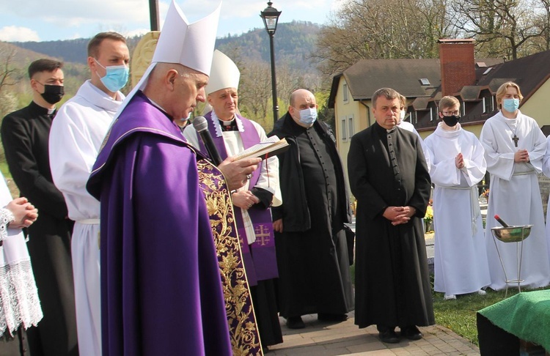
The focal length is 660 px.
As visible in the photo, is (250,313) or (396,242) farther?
(396,242)

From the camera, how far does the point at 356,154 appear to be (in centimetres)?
643

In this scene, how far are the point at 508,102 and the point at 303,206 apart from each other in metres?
3.47

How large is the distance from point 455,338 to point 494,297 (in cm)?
209

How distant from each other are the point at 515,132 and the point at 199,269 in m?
6.99

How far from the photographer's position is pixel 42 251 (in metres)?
4.69

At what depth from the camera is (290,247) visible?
23.4 ft

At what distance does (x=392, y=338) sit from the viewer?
6.12 meters

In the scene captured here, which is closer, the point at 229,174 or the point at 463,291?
the point at 229,174

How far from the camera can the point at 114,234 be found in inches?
105

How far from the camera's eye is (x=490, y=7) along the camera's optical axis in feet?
135

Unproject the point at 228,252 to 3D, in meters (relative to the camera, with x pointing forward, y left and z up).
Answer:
(3.44, 0.24, -0.39)

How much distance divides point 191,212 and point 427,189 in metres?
4.16

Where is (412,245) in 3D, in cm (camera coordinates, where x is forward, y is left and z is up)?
(618, -130, -64)

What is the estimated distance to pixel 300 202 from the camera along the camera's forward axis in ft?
22.9

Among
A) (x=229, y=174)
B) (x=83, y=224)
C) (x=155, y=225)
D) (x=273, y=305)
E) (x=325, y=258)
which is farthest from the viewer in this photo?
(x=325, y=258)

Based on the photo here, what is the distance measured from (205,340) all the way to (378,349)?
348 centimetres

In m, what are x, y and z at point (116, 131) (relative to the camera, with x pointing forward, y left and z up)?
(2.75, 0.67, 0.20)

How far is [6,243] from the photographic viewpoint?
406cm

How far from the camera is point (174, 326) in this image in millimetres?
2576

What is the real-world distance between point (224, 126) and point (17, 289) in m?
2.45

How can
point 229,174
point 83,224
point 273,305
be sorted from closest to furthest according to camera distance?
point 229,174 < point 83,224 < point 273,305

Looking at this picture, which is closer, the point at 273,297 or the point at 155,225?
the point at 155,225
